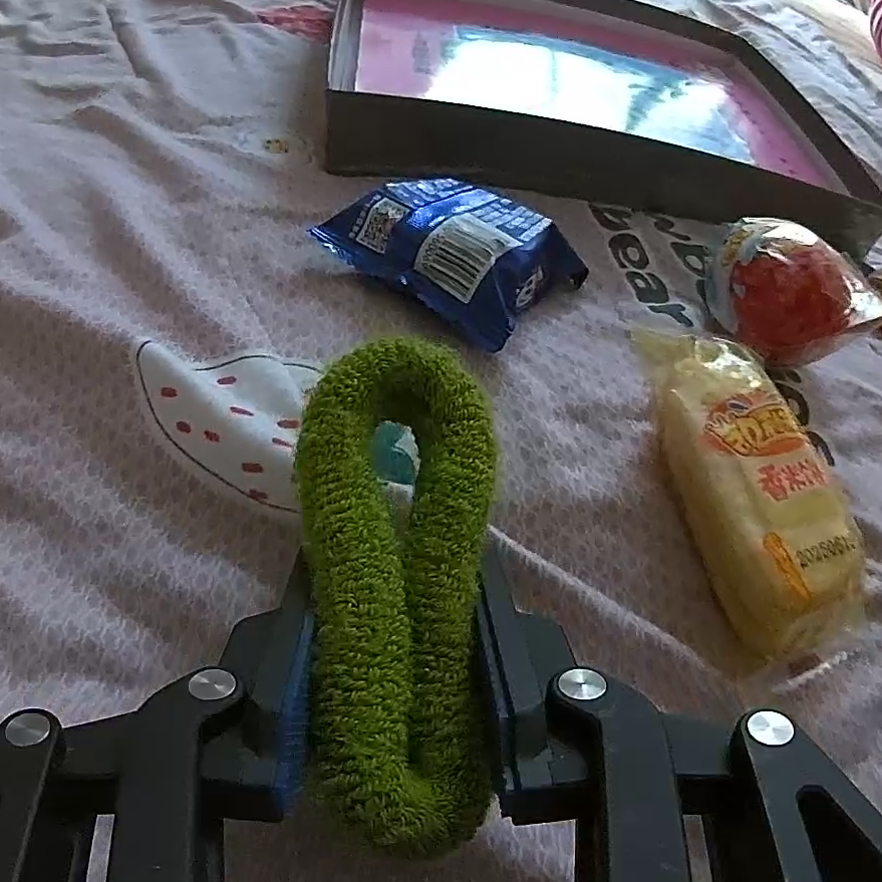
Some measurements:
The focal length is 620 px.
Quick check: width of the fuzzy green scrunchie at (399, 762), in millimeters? 27
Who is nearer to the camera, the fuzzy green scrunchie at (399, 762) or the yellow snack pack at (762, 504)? fuzzy green scrunchie
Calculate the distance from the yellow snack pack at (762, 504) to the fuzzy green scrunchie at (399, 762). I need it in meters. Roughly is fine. 0.10
